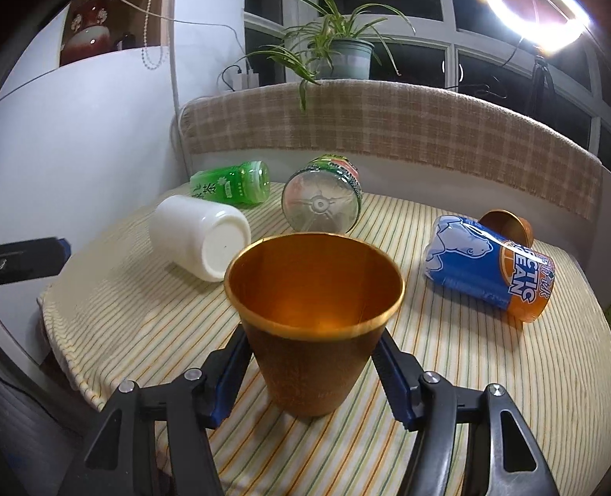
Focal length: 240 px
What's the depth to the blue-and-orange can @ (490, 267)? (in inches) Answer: ~5.8 in
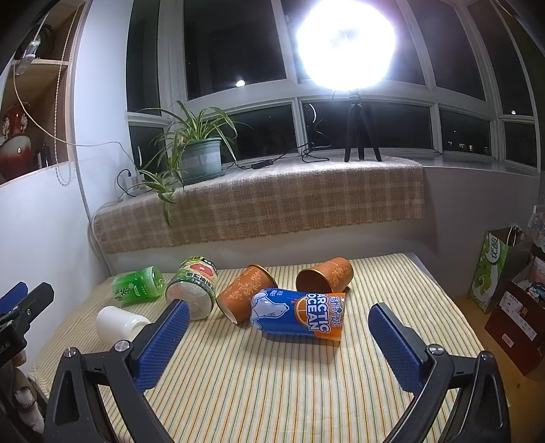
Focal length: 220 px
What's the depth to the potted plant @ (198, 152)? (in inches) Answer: ~21.9 in
